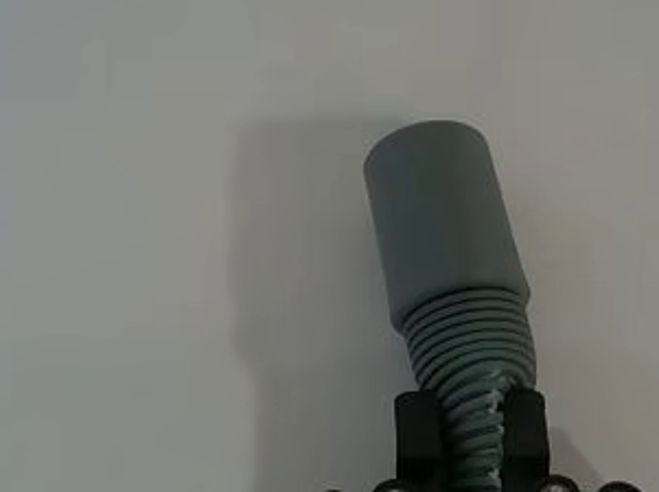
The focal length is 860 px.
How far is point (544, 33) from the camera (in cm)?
22.6
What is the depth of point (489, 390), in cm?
17.0
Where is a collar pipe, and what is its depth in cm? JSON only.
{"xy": [441, 230], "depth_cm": 18.2}
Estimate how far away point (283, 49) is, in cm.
22.9
